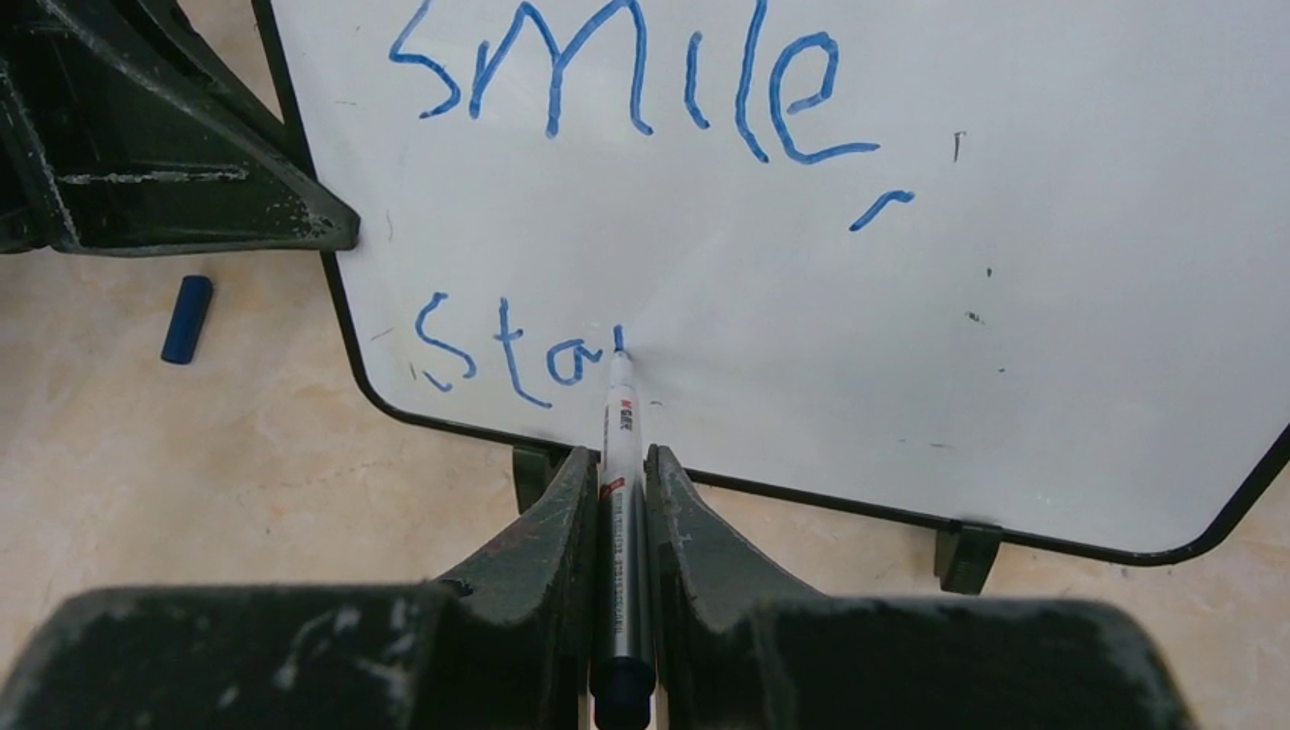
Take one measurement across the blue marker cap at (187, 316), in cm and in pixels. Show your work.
True span ~ 4.2 cm
Opposite edges: (174, 362), (200, 276)
Span in the image = sqrt((200 - 174)**2 + (362 - 276)**2) = 90 px
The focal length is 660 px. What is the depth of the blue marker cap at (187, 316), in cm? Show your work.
Depth = focal length * true span / span in the image = 660 * 4.2 / 90 = 30.8 cm
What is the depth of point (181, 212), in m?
0.208
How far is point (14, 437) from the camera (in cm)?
29.7
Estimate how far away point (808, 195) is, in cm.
18.3
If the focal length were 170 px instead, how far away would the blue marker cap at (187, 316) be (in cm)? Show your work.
Depth = focal length * true span / span in the image = 170 * 4.2 / 90 = 7.9 cm
